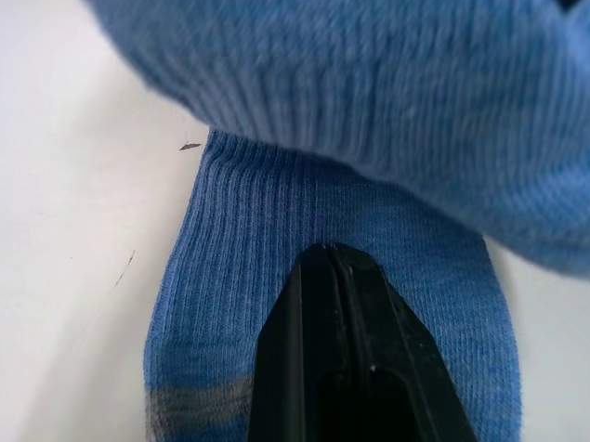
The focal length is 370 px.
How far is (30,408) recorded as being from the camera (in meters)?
0.086

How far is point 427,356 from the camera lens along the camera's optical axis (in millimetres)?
62

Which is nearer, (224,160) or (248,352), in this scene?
(248,352)

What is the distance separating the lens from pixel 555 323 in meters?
0.092

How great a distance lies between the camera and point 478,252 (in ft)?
0.315

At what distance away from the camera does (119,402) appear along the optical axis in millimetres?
82

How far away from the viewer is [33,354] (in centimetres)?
9.2

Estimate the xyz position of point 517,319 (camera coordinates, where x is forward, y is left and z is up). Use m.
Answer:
(0.092, -0.055, -0.025)

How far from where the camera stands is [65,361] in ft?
0.296

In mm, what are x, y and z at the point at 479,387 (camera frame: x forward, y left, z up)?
(80, -40, -36)

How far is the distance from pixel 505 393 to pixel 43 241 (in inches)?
5.08

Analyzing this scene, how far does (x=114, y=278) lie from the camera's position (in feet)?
0.333

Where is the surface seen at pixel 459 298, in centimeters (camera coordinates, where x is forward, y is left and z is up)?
(9.0, -4.0, -1.9)

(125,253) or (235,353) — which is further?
(125,253)

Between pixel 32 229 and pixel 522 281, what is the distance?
0.141 metres

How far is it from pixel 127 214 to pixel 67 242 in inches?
0.74

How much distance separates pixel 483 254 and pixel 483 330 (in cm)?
2.0

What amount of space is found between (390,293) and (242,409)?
0.040 m

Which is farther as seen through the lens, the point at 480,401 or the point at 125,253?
the point at 125,253

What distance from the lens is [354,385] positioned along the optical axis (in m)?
0.058
